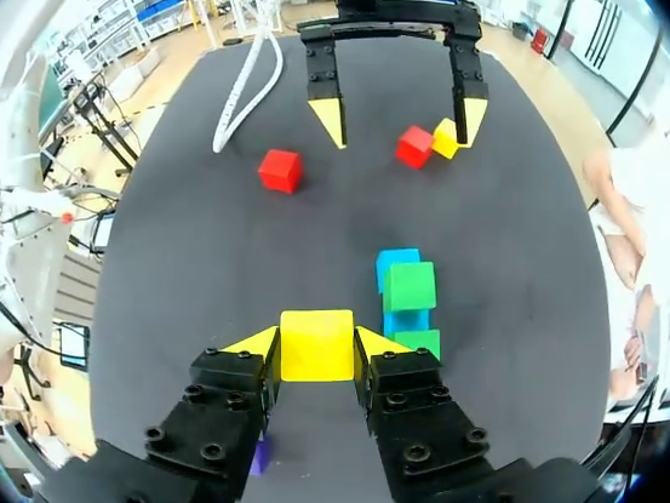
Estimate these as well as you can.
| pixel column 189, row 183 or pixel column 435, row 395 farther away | pixel column 189, row 183 |
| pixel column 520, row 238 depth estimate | 226 mm |
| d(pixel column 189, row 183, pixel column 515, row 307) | 376 mm |
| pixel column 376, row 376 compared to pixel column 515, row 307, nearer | pixel column 376, row 376 |
